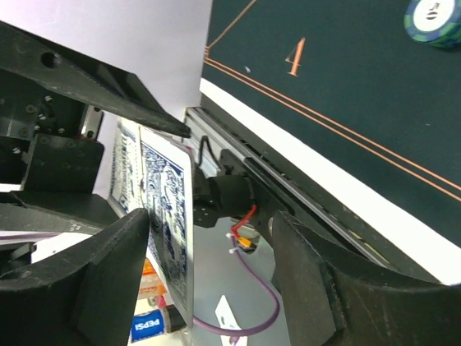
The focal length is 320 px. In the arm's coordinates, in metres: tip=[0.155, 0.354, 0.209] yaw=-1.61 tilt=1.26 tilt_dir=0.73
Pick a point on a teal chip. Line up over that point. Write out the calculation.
Teal chip: at (442, 11)
Where the gripper would land: (210, 216)
Gap right in the image ≈ -0.008 m (as if seen from straight overhead; perspective puts the point's pixel right of the landing spot)
Gap up in the image ≈ 0.123 m
Image right, in the arm's axes = (cos(yaw), sin(yaw)) = (cos(-1.61), sin(-1.61)) = (-0.039, -0.999)
Image up, in the arm's axes = (-sin(yaw), cos(yaw)) = (0.999, -0.039)
Move = gap right × image right + gap up × image up = -0.008 × (-0.039, -0.999) + 0.123 × (0.999, -0.039) = (0.123, 0.003) m
Target = tip + move = (0.155, 0.354) + (0.123, 0.003) = (0.278, 0.357) m
Distance to move = √(0.123² + 0.003²) = 0.123 m
Lined up already (within 0.02 m)? 0.123 ≥ 0.02, so no
